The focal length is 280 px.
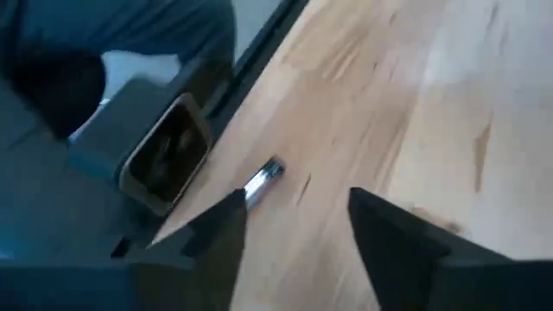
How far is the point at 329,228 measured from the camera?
0.430 ft

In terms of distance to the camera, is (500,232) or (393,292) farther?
(500,232)

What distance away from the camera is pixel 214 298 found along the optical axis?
67 mm

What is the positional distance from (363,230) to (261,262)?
5.3 centimetres

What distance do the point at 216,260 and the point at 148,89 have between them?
0.261ft

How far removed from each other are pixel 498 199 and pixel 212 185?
143 mm

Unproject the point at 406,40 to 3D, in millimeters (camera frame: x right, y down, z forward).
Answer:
(92, -81, 197)

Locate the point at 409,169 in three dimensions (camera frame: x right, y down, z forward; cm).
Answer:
(7.0, 0.7, 14.8)

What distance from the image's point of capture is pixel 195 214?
0.136 metres

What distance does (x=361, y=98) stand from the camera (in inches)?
6.76

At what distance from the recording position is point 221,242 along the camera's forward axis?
70 millimetres

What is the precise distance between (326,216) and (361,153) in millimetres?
42

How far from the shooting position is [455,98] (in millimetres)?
171

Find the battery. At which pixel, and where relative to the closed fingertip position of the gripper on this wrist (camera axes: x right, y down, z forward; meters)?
(263, 180), offset (-0.017, -0.006, 0.034)

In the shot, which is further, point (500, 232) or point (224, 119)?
point (224, 119)

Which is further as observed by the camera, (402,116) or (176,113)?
(402,116)

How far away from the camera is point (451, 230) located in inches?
5.12

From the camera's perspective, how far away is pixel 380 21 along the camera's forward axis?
20.6cm
